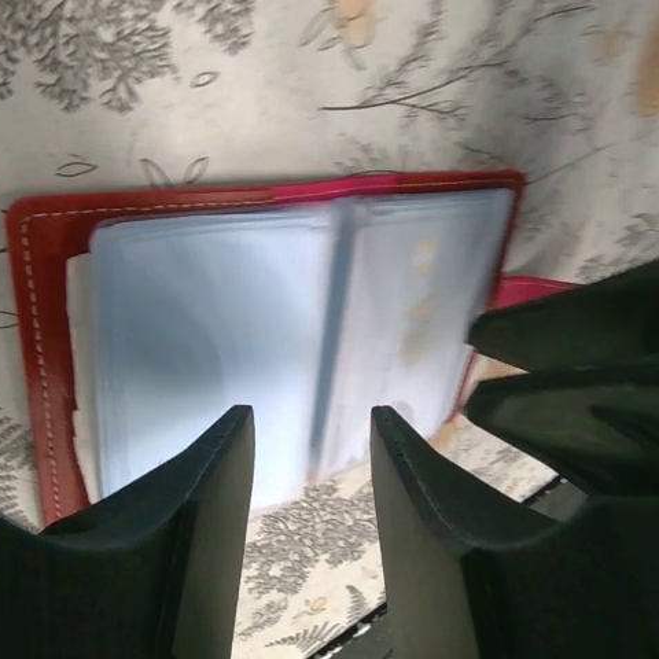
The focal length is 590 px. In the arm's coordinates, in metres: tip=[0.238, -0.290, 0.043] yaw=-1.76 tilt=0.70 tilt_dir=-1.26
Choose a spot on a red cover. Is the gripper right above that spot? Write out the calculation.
Red cover: pixel (51, 223)
Going straight down, the gripper lands at: (269, 370)
Error right in the image ≈ -0.044 m
Error up in the image ≈ 0.052 m
Image right, in the arm's axes = (cos(yaw), sin(yaw)) = (cos(-1.76), sin(-1.76)) = (-0.188, -0.982)
Image up, in the arm's axes = (-sin(yaw), cos(yaw)) = (0.982, -0.188)
Move = error right × image right + error up × image up = -0.044 × (-0.188, -0.982) + 0.052 × (0.982, -0.188) = (0.059, 0.033) m
Goal = tip + move = (0.238, -0.290) + (0.059, 0.033) = (0.297, -0.257) m
Length of the move = √(0.059² + 0.033²) = 0.068 m
Lined up (within 0.02 m)? 0.068 ≥ 0.02, so no
